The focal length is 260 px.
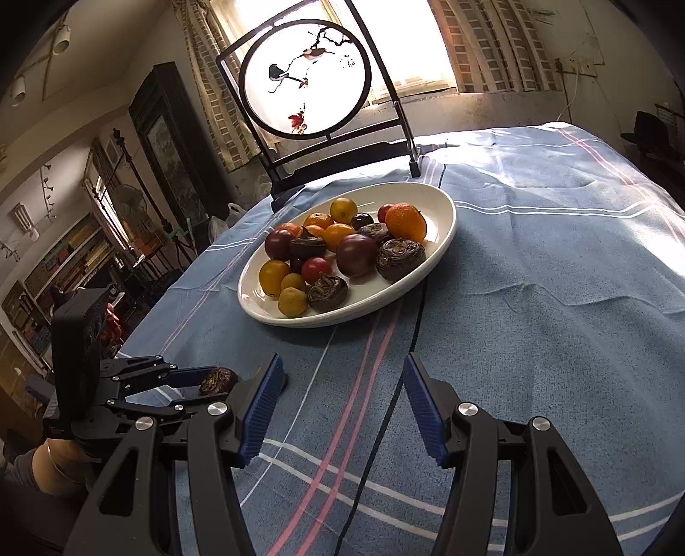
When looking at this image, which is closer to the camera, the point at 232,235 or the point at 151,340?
the point at 151,340

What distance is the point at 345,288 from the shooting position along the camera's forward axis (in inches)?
9.30

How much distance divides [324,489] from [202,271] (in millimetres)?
481

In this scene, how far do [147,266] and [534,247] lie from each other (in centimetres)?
385.3

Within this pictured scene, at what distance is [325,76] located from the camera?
1.376ft

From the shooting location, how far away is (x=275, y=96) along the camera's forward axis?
0.463 metres

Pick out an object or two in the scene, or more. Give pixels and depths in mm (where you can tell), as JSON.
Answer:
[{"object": "plate", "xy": [441, 244]}, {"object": "black framed round screen", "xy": [304, 81], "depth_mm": 432}, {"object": "thin black cable", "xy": [416, 333]}, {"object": "chestnut", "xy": [218, 381], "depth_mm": 199}]

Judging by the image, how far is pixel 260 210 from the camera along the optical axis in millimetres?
640

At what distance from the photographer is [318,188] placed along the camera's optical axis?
591 millimetres

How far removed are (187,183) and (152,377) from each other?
1.763 meters

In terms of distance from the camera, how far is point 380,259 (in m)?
0.228

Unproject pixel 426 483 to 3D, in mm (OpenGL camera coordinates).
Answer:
(42, -98, -104)

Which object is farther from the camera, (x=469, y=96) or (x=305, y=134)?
(x=469, y=96)

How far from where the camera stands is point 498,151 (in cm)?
41.1

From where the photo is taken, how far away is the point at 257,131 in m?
0.543

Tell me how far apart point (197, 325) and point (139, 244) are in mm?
3065

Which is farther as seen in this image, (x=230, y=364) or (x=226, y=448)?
(x=230, y=364)

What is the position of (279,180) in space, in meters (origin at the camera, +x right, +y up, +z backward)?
(-0.165, 0.286, -0.621)
